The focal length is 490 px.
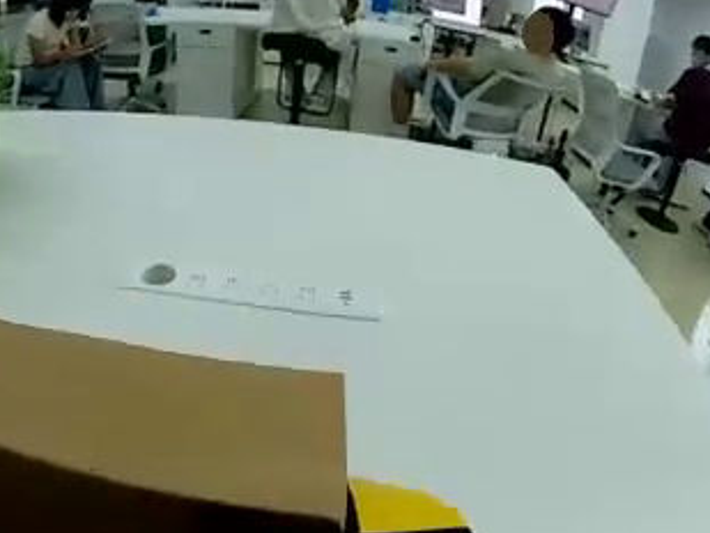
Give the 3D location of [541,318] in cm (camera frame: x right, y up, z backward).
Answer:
(23.2, -6.4, -56.9)

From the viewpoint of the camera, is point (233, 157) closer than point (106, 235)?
No

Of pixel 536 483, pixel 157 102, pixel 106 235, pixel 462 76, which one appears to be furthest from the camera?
pixel 157 102

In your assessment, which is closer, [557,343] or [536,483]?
[536,483]

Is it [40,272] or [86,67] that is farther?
[86,67]

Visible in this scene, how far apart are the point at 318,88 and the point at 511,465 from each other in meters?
2.726

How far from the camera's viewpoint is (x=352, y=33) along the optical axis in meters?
2.543

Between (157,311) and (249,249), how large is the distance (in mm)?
157

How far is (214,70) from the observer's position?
9.488 ft

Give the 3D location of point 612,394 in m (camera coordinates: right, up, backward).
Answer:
(0.290, -0.141, -0.474)

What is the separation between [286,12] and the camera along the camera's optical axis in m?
2.289

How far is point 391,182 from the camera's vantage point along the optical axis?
83.2 centimetres

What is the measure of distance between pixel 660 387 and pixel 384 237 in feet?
1.380

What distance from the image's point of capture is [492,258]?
2.203ft

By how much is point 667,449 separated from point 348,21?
8.236 feet

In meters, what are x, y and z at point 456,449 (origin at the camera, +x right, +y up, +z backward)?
(0.090, -0.157, -0.393)

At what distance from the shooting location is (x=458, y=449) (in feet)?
1.284

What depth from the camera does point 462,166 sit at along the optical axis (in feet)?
3.178

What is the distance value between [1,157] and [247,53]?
2.632 m

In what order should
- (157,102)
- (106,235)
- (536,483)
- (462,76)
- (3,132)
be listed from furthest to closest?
(157,102)
(462,76)
(3,132)
(106,235)
(536,483)

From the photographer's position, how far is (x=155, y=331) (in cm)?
44.8

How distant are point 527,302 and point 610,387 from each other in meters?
0.159

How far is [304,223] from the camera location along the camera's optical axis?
66.9cm
